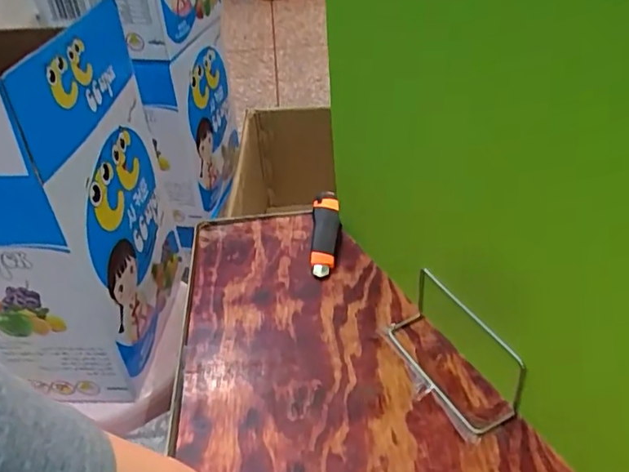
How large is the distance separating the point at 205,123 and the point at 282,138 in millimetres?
188

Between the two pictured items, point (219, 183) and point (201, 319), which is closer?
point (201, 319)

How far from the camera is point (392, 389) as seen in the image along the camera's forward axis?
21.71 inches

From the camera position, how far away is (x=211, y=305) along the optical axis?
26.09 inches

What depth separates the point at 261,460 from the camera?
506 millimetres

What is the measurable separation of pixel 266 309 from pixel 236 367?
80 mm

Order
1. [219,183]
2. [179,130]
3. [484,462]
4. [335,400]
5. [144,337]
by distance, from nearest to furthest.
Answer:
[484,462] < [335,400] < [144,337] < [179,130] < [219,183]

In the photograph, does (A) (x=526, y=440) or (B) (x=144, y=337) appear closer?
(A) (x=526, y=440)

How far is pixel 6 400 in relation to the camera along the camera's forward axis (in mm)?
241

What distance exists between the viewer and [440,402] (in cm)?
53.6

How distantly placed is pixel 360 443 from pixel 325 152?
82.8cm

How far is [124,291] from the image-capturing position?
29.87 inches

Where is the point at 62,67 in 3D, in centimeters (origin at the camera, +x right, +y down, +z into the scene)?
(-27.7, -18.5, 61.6)

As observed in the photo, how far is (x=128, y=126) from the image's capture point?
800 mm

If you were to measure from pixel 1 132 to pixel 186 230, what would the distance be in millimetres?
664

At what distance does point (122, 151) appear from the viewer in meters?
0.766

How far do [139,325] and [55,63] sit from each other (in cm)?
37.4

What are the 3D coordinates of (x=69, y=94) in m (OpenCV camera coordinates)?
(-0.272, -0.157, 0.623)

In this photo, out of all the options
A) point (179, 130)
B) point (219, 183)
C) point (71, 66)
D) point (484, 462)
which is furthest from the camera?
point (219, 183)

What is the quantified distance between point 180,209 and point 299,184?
0.944 feet

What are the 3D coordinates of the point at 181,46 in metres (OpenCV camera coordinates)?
(-0.246, -0.349, 1.032)

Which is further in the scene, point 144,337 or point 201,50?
point 201,50

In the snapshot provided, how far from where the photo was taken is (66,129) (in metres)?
0.625
